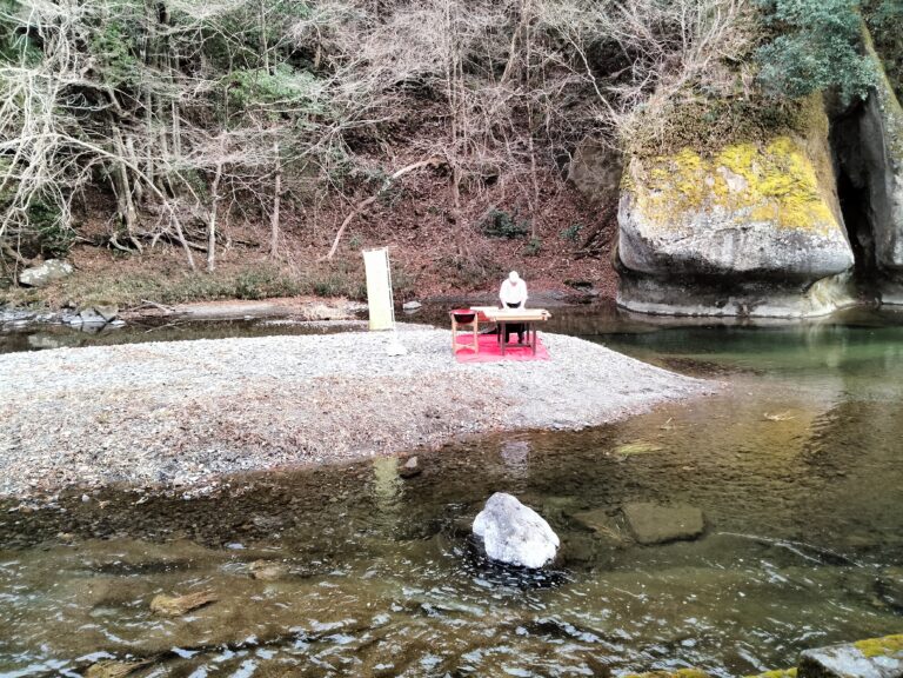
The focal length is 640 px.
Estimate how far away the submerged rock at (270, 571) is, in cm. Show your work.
Edges: (248, 567), (286, 572)
True size: about 29.8 cm
Size in the image = sqrt((286 - 248)^2 + (572 - 567)^2) = 38 px
Distance = focal length * true size / size in the image = 640 * 29.8 / 38 = 501.9 cm
